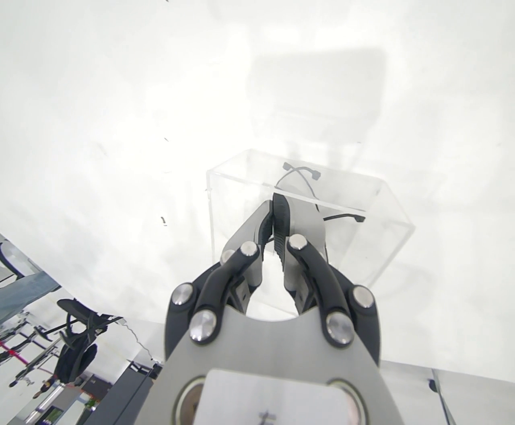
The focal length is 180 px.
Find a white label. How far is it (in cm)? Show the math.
Position in the image: (233, 397)
Endpoints: (201, 397), (345, 397)
Size in pixels = 345 − 201 = 144 px
True size ≈ 3.5 cm
Distance from the camera = focal length × true size ÷ size in pixels = 180 × 3.5 ÷ 144 = 4.4 cm
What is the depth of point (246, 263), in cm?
7.9
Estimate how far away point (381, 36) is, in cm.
7.7
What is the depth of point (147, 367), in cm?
360.5
